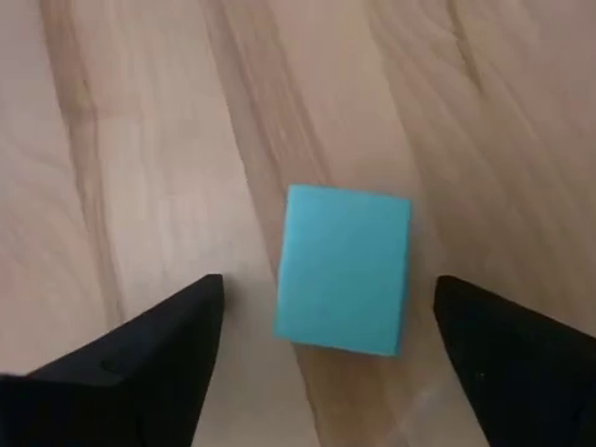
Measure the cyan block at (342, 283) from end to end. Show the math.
Actual span ≈ 3.6 cm
Edges: (336, 348), (353, 190)
Apparent span = √((353 - 336)² + (348 - 190)²) = 159 px
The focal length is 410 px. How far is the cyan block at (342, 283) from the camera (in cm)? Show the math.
Distance = focal length × actual span / apparent span = 410 × 3.6 / 159 = 9.3 cm
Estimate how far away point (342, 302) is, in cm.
9.2
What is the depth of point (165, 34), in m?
0.118
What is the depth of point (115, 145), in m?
0.115
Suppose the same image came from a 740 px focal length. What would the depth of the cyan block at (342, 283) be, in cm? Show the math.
Distance = focal length × actual span / apparent span = 740 × 3.6 / 159 = 16.8 cm
